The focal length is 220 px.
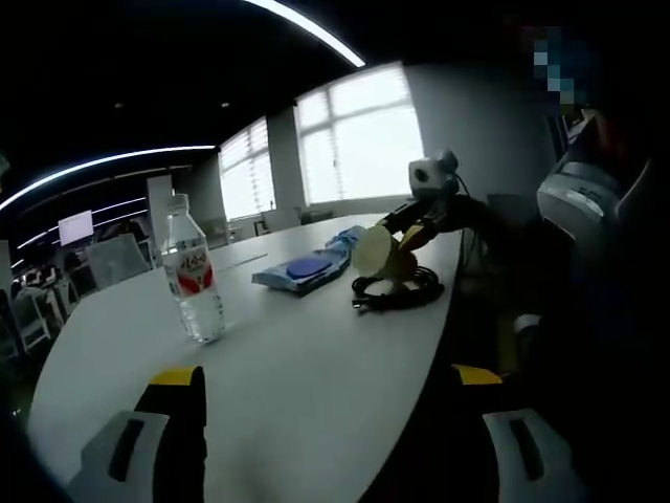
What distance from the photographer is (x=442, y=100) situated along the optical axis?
1684 mm

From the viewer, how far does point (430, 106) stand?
70.56 inches

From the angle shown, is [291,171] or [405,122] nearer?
[405,122]

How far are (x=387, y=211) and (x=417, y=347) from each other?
8.364 feet

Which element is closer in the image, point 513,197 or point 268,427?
point 268,427

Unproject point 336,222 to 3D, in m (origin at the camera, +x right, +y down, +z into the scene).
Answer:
(0.032, -0.301, 1.486)

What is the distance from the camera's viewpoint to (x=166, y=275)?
20.1 cm

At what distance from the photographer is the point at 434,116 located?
182.1 cm

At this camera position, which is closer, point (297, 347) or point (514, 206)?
point (297, 347)

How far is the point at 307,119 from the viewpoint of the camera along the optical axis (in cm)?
273.4

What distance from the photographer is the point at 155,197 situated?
4096 millimetres

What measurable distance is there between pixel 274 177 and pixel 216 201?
2156mm

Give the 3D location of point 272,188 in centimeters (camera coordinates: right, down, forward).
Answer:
(-100.3, -134.1, 351.4)

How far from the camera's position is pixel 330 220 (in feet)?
5.590

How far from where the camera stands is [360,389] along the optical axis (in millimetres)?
150

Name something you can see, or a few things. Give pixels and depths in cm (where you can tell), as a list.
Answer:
- clear water bottle [192, 275]
- blue-and-white packet [305, 269]: 42.1 cm
- white table [292, 362]: 19.2 cm
- coiled black cable [398, 289]

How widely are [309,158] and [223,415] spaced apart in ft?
10.834

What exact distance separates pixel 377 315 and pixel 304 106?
3.489 meters
